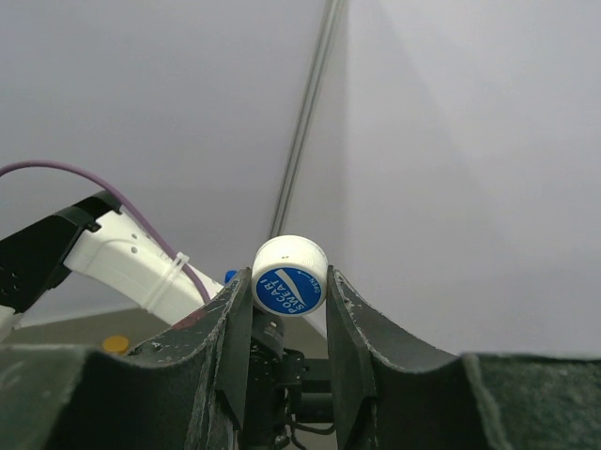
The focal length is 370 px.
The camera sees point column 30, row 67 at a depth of 24.5 inches.
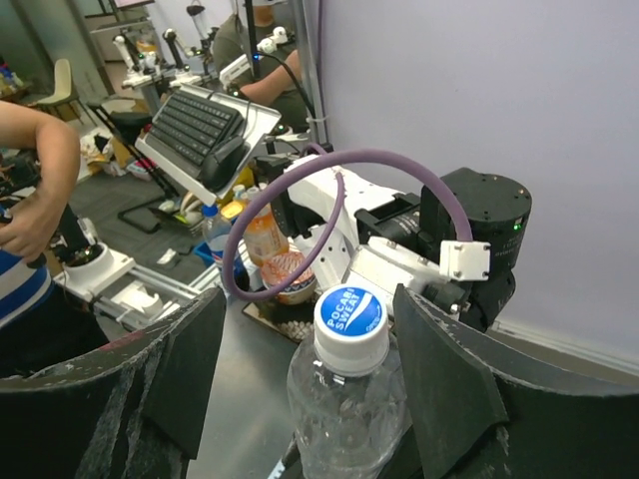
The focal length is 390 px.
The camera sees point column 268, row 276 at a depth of 32.1 inches.
